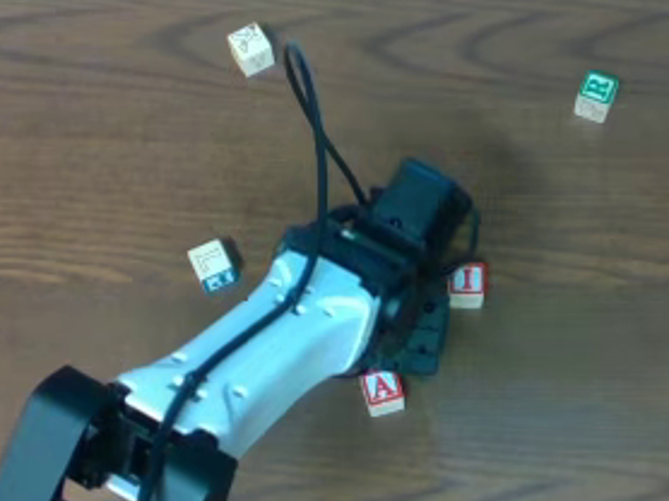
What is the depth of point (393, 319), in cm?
65.0
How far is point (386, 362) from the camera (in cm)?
82.1
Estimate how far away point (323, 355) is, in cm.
59.6
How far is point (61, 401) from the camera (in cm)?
47.0
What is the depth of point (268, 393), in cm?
54.1
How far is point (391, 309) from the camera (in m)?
0.649
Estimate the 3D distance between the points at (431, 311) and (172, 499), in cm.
39.1
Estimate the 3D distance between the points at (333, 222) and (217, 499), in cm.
23.7
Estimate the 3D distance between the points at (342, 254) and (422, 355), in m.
0.197
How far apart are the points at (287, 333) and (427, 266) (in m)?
0.187
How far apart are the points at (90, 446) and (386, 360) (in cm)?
34.0
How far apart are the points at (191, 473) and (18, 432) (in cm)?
7.9
